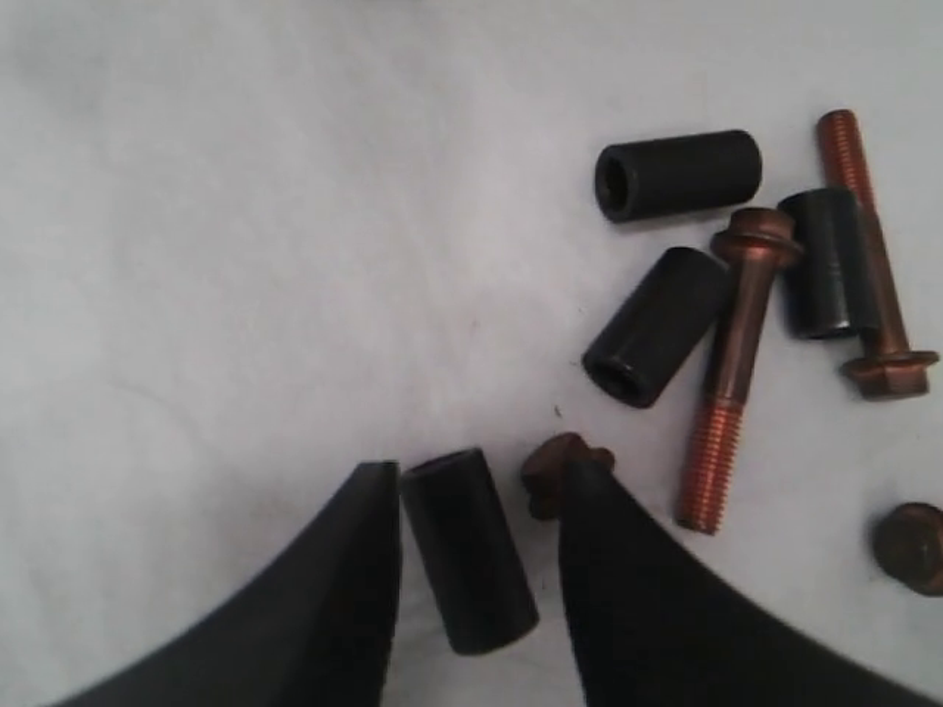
The span of the sleeve near (469, 557) from edge to edge is 17 mm.
A ruler laid along the sleeve near (469, 557) would read about 35 mm.
